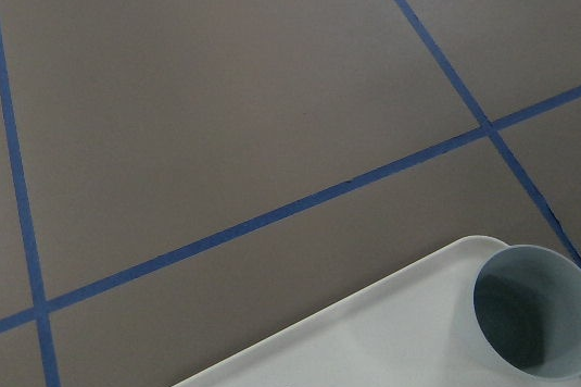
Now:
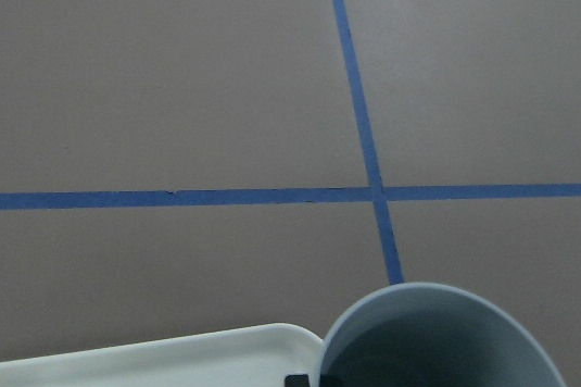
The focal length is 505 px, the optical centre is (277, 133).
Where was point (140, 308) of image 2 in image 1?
[368, 261]
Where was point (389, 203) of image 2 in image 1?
[500, 132]
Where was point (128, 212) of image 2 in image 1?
[330, 205]
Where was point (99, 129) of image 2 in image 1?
[283, 159]
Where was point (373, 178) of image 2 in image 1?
[480, 119]
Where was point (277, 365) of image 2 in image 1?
[471, 265]
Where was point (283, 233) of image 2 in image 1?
[436, 180]
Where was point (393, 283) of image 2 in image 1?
[525, 186]
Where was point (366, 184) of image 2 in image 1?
[478, 125]
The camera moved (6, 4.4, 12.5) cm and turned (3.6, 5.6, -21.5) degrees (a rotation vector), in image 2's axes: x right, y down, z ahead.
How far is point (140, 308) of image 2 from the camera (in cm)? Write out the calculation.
Match in image 1: (368, 261)
Lens distortion: small
Corrected for the turn = (368, 261) rotated by (-3.6, -5.6, 21.5) degrees = (261, 309)
Shift in x = 261 - 140 = 121 px
Pixels from centre = 261 - 277 = -16 px
Depth = (focal length * move right - pixels from centre * move ahead) / shift = (505 * 6 - (-16) * 12.5) / 121 = (3030 - (-200)) / 121 = 3230 / 121 = 26.7 cm
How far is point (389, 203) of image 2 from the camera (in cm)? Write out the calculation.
Match in image 1: (500, 132)
Lens distortion: small
Corrected for the turn = (500, 132) rotated by (-3.6, -5.6, 21.5) degrees = (425, 233)
Shift in x = 425 - 389 = 36 px
Pixels from centre = 425 - 277 = 148 px
Depth = (focal length * move right - pixels from centre * move ahead) / shift = (505 * 6 - 148 * 12.5) / 36 = (3030 - 1850) / 36 = 1180 / 36 = 32.8 cm
